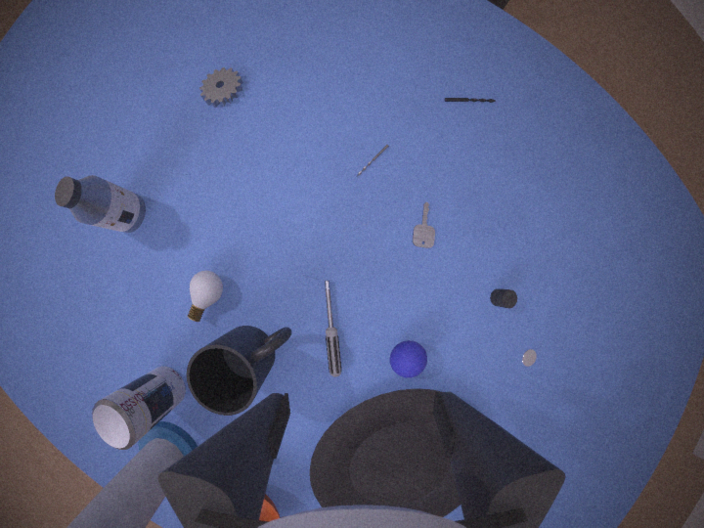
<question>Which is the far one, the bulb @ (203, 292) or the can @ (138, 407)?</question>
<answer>The bulb</answer>
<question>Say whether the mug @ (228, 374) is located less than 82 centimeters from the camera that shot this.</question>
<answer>Yes</answer>
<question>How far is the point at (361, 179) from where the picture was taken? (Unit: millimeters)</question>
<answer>371 millimeters</answer>
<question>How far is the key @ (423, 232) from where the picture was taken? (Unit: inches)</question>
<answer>14.6 inches</answer>
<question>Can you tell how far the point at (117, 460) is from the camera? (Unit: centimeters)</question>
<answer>32.9 centimeters</answer>
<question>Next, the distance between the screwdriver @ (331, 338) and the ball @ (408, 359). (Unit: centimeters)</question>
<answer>8.6 centimeters</answer>
